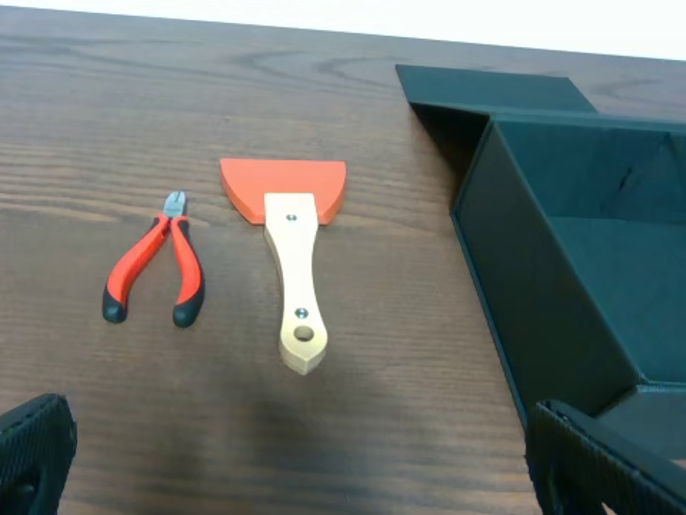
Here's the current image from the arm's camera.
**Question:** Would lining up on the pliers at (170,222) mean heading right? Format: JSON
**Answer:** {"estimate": false}

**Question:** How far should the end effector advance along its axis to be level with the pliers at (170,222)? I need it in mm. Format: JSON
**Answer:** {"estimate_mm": 208}

